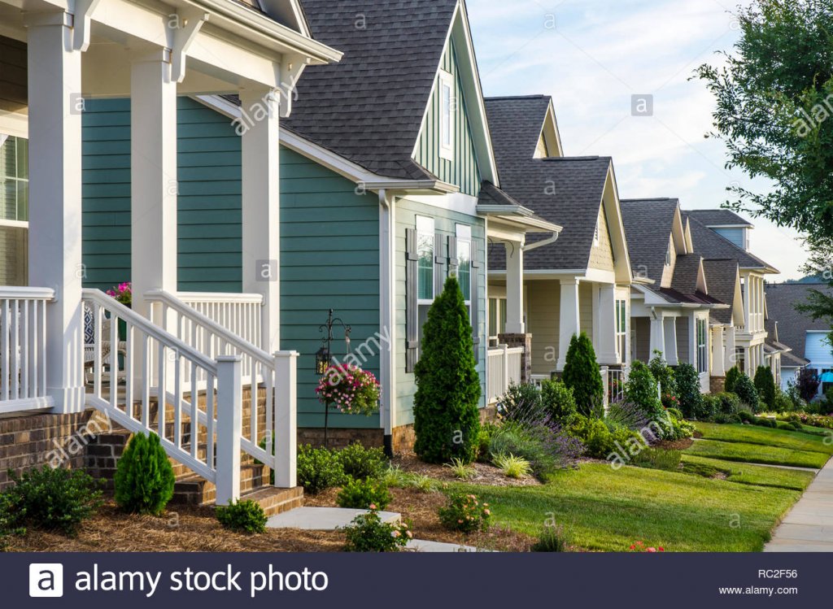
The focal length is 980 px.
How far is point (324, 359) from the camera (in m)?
13.625
